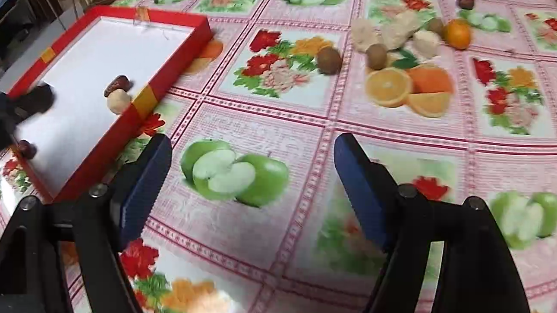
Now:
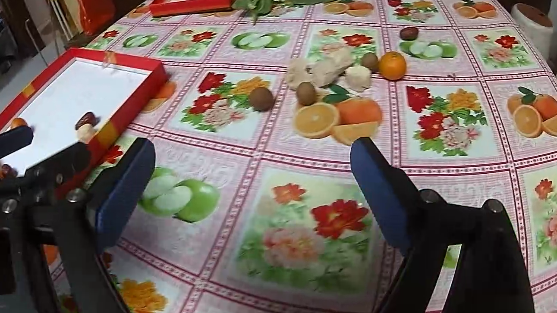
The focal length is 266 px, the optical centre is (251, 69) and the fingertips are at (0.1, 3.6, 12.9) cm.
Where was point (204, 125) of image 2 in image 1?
[263, 89]
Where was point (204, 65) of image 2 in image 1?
[254, 21]
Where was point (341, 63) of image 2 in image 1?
[410, 26]
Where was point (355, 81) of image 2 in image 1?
[424, 47]
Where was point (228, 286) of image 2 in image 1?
[306, 282]
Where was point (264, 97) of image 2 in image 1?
[331, 58]
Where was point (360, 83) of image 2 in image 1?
[429, 49]
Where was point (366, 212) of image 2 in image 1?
[446, 191]
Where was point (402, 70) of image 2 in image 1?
[467, 39]
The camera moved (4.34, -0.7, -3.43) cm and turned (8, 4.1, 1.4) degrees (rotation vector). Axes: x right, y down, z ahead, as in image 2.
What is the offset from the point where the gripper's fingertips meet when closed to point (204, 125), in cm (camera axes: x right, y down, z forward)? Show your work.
In image 1: (263, 89)
Lens distortion: small
Corrected for the turn = (263, 89) rotated by (-8, -4.1, -1.4) degrees = (245, 127)
Disparity in x = 245 - 204 = 41 px
Pixels from centre = 245 - 251 = -6 px
Depth = (focal length · move right - pixels from centre · move ahead) / disparity = (266 · 4.34 - (-6) · (-3.43)) / 41 = (1154.44 - 20.58) / 41 = 1133.86 / 41 = 27.7 cm
Right of the camera ≈ -5.0 cm
Down from the camera ≈ 6.0 cm
From the fingertips = (right, down, depth) - fingertips = (-5.0, 6.0, 27.7) - (0.1, 3.6, 12.9) = (-5.1, 2.4, 14.8) cm
Between the fingers? no
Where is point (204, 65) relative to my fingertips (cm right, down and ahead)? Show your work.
In image 1: (254, 21)
Lens distortion: small
Corrected for the turn = (254, 21) rotated by (-8, -4.1, -1.4) degrees = (234, 59)
Disparity in x = 234 - 204 = 30 px
Pixels from centre = 234 - 251 = -17 px
Depth = (focal length · move right - pixels from centre · move ahead) / disparity = (266 · 4.34 - (-17) · (-3.43)) / 30 = (1154.44 - 58.31) / 30 = 1096.13 / 30 = 36.5 cm
Right of the camera = (x - centre x) · depth / focal length = (204 - 251) · 36.5 / 266 = -6.4 cm
Down from the camera = (y - centre y) · depth / focal length = (65 - 69) · 36.5 / 266 = -0.5 cm
From the fingertips = (right, down, depth) - fingertips = (-6.4, -0.5, 36.5) - (0.1, 3.6, 12.9) = (-6.5, -4.1, 23.6) cm
Between the fingers? no
